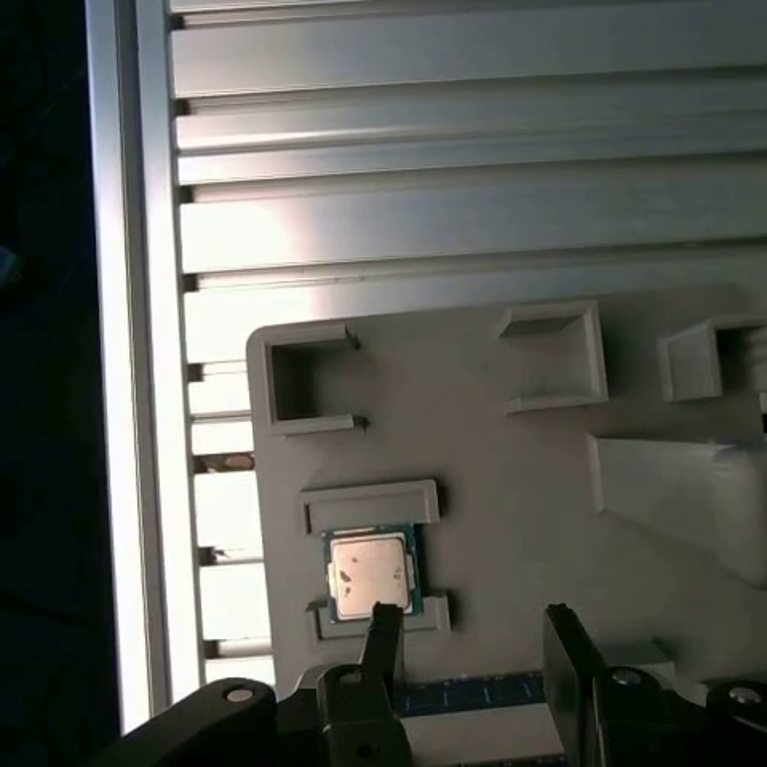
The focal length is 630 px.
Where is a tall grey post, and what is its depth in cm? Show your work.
Position in the image: (726, 494)
Opposite edges: (731, 570), (733, 444)
Size in the image = √((733 − 731)² + (570 − 444)²) = 126 px
Real size ≈ 2.8 cm
Distance = focal length × real size ÷ size in the image = 630 × 2.8 ÷ 126 = 14.0 cm
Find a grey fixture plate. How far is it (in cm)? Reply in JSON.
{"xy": [480, 417], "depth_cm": 27.0}
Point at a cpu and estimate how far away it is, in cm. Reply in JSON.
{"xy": [373, 576], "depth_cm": 25.3}
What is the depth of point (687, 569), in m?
0.269
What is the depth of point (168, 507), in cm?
27.4
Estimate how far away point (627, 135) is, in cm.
28.4
